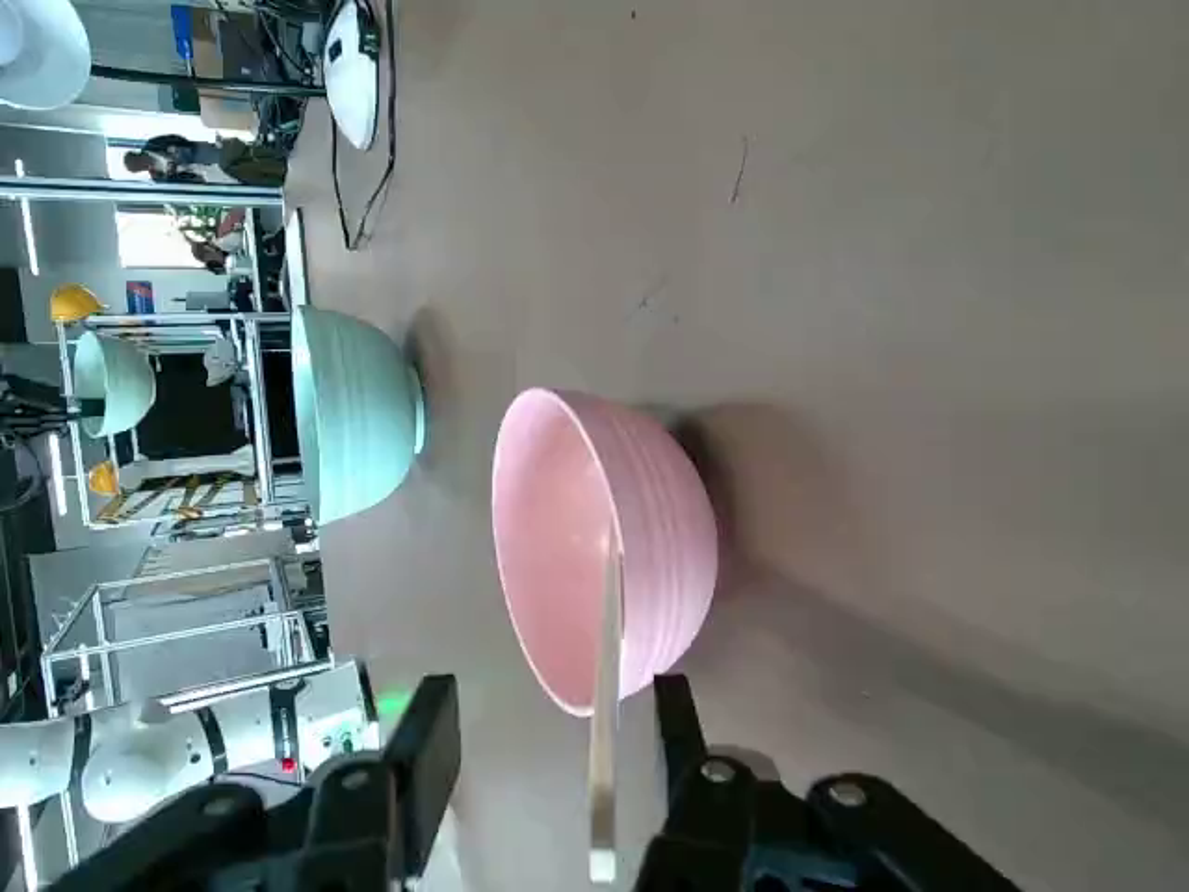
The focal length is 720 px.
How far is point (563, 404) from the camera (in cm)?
24.0
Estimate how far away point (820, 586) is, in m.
0.220
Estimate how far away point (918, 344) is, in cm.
18.1
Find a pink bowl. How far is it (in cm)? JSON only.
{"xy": [554, 487], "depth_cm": 31.4}
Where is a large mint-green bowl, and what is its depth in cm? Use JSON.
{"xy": [357, 391], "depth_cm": 58.3}
